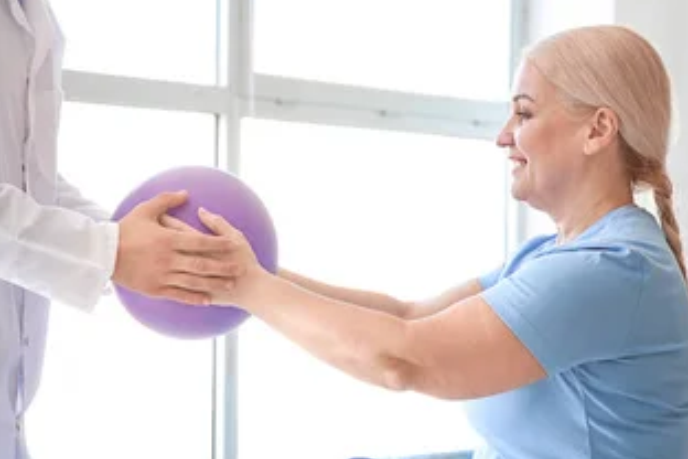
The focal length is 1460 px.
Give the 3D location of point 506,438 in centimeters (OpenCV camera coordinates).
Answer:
(21, 27, 193)

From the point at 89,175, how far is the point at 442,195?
1.65m

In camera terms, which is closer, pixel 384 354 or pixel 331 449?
pixel 384 354

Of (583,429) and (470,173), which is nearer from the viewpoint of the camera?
(583,429)

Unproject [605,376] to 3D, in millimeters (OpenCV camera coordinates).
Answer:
(325, 183, 1843)

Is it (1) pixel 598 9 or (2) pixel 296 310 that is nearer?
(2) pixel 296 310

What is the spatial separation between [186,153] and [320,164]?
0.59 m

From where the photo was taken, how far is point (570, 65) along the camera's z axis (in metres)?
2.01

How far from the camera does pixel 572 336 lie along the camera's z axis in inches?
70.6

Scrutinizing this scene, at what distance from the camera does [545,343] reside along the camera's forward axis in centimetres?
179

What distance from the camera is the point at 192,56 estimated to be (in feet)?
13.9

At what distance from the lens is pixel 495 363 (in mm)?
1795

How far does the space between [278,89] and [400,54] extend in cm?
70

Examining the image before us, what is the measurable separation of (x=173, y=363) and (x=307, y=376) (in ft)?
1.96

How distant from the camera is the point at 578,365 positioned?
184 cm

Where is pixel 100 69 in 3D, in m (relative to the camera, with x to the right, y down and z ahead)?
(-0.66, -0.43, 3.91)

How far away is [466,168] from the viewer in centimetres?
530

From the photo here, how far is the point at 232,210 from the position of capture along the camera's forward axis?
2031 millimetres

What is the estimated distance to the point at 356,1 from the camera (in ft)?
15.8

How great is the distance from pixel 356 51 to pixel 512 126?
2.75 meters

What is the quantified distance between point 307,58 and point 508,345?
2911 mm
